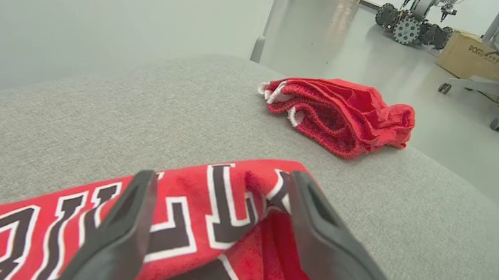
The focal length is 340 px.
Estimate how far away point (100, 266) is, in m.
0.072
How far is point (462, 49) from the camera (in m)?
3.092
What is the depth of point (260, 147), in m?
0.349
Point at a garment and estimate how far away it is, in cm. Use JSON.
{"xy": [336, 109], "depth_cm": 34.7}
